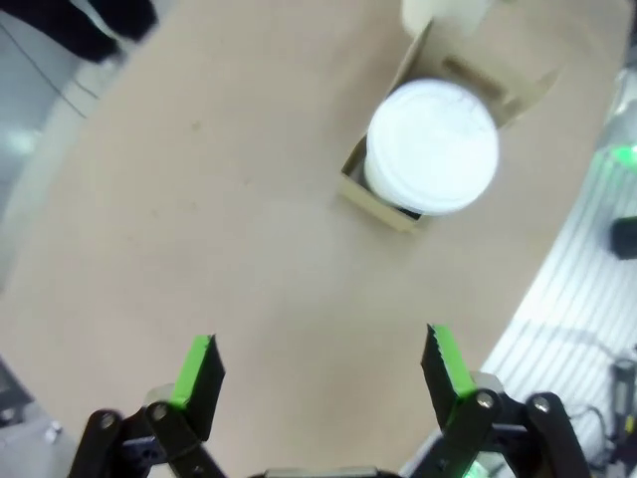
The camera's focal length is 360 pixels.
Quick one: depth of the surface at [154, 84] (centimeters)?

Approximately 41.2 cm.

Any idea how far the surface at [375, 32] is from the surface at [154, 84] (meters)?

Approximately 0.296 m.

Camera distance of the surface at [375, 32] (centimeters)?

Approximately 40.5 cm.

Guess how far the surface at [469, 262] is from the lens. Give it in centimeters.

Approximately 39.2 cm.

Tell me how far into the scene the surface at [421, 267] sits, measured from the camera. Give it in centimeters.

Approximately 39.4 cm.

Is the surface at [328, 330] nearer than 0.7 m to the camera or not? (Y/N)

Y.

